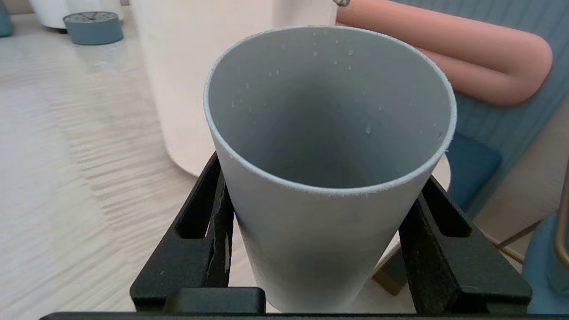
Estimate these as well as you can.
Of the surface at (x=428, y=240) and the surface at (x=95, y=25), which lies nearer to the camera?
the surface at (x=428, y=240)
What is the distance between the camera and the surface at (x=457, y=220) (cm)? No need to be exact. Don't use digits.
nine centimetres
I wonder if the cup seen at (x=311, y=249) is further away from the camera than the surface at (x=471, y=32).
no
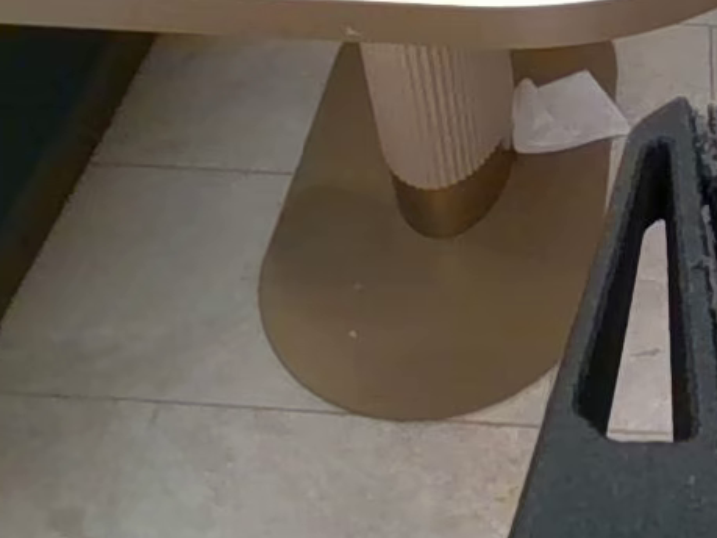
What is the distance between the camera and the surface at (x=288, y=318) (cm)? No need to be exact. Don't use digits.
one hundred nineteen centimetres
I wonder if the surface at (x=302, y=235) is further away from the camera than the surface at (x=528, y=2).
yes
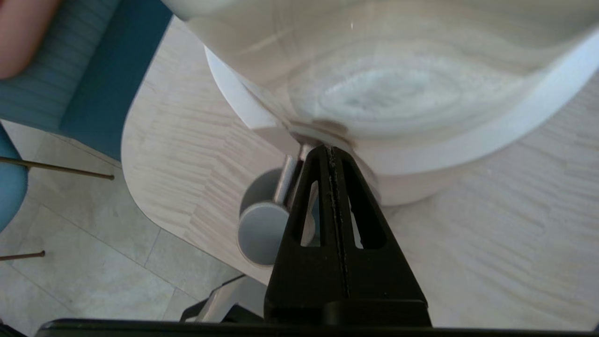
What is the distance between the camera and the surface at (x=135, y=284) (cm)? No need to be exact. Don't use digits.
one hundred thirty-one centimetres
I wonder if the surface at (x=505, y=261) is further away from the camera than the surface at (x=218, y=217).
no
